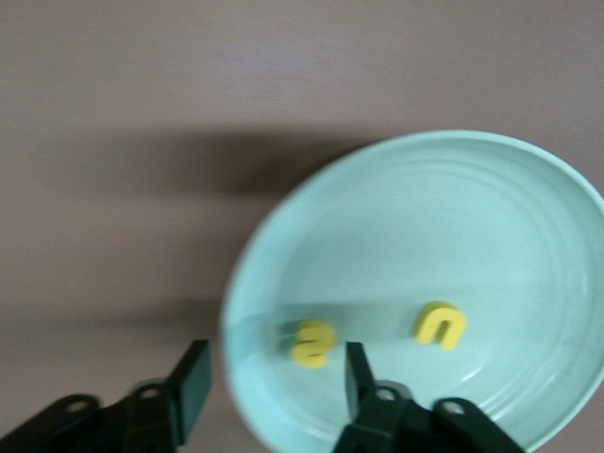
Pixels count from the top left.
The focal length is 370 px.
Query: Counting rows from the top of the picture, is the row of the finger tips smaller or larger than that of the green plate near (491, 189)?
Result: larger
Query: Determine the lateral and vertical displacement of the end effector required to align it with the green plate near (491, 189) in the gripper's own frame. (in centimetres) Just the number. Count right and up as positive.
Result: (10.3, 7.7)
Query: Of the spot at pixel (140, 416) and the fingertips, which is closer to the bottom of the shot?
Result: the spot at pixel (140, 416)
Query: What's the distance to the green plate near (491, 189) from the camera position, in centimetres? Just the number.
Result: 17.9
